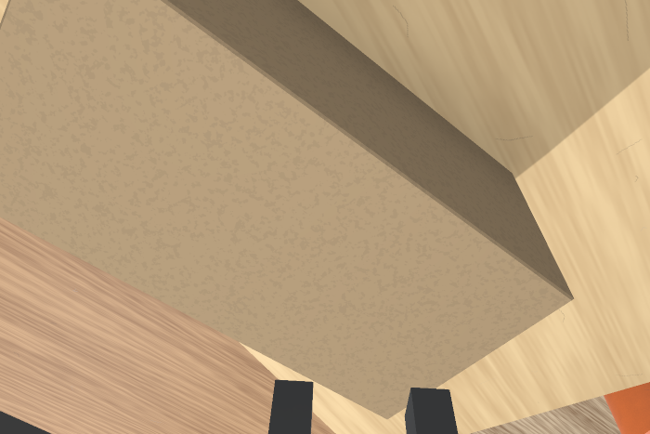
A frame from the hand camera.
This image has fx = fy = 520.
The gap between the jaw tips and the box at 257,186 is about 73 mm.
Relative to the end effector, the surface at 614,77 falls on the right.
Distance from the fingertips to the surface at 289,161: 72 mm.
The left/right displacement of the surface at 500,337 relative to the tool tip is 57 mm right.
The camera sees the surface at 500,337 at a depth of 197 mm.
